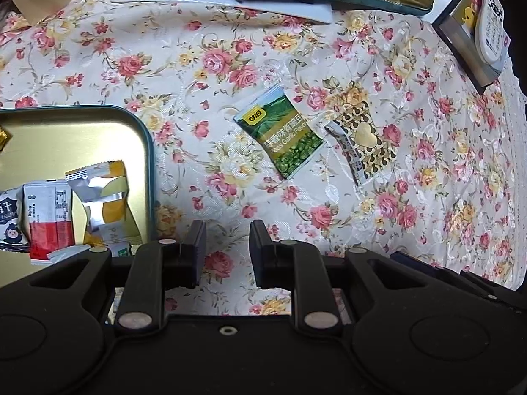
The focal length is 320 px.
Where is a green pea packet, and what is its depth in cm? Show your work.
Position in the image: (277, 133)
Opposite edges: (254, 100), (306, 160)
Apparent size = √((306 − 254)² + (160 − 100)²) = 79 px
Physical size ≈ 7.3 cm
Distance from the camera = focal length × physical size ÷ apparent size = 320 × 7.3 ÷ 79 = 29.6 cm
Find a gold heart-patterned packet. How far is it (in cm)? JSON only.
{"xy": [361, 137], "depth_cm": 28.4}
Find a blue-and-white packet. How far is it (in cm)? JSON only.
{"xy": [1, 216], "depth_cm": 22.1}
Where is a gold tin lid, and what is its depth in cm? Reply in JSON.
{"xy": [28, 132], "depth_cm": 25.2}
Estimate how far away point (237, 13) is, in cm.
27.7
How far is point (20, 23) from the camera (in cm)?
25.2
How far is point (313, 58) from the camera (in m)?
0.31
